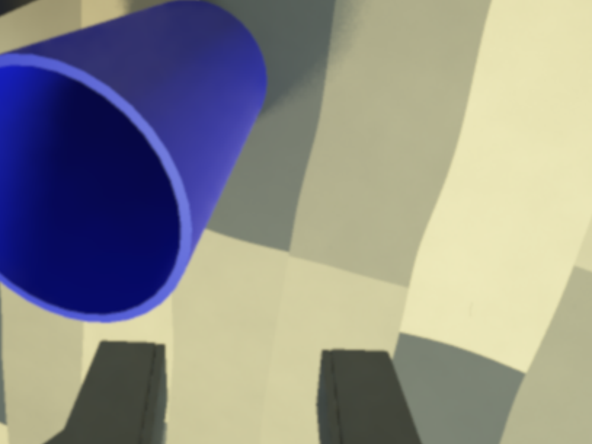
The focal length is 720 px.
What lateral offset separates the cup from the gripper's fingertips? In cm, please. Number only. Count right as positive. Answer: -6.0
Is the gap between the fingertips and point 28,25 smaller than 46cm? Answer: yep
Which way, and how far, should the hand shift sideways to be centered on point 479,265? In cm, please. Number only. Use signs: + is right. Answer: 9.1
fingertips to the cup, forward component along the gripper's axis only? In cm, please. Number only. Answer: 14.2
